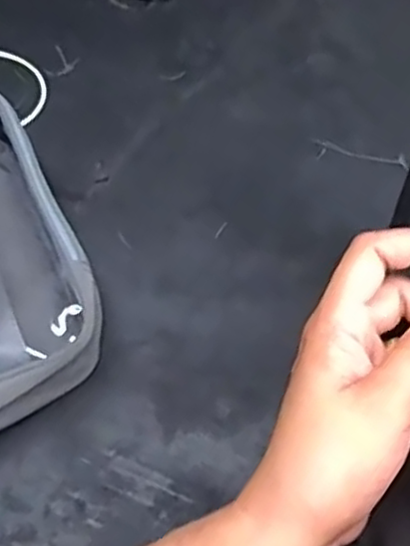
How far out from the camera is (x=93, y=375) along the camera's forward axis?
49.8 centimetres

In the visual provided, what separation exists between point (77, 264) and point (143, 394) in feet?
0.329

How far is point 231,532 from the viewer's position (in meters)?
0.267

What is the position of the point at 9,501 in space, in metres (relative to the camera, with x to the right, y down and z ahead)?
(-0.123, 0.146, 0.461)

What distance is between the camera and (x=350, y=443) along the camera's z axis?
0.252 m

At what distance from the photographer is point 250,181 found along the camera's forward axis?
22.71 inches

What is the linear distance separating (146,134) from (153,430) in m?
0.257

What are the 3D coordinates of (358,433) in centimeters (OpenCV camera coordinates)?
(5.5, 5.8, 25.2)

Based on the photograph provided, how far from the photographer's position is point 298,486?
0.257m

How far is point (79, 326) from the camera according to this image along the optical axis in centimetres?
44.9

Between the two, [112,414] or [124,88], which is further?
[124,88]

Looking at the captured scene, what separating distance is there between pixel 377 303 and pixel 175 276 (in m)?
0.249

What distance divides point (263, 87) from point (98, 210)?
185 mm

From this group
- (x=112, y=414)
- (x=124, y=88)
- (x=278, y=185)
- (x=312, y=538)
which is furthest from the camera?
(x=124, y=88)

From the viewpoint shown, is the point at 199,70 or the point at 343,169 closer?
the point at 343,169

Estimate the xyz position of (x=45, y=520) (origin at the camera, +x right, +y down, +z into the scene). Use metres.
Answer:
(-0.100, 0.157, 0.456)

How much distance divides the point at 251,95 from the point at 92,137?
0.141m

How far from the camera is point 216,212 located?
1.847ft

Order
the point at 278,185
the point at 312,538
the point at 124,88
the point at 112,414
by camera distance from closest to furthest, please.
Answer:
1. the point at 312,538
2. the point at 112,414
3. the point at 278,185
4. the point at 124,88

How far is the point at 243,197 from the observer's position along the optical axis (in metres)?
0.569

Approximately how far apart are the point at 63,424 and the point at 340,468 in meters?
0.276

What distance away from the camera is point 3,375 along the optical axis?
42.7 centimetres

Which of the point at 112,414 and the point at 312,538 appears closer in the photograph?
the point at 312,538
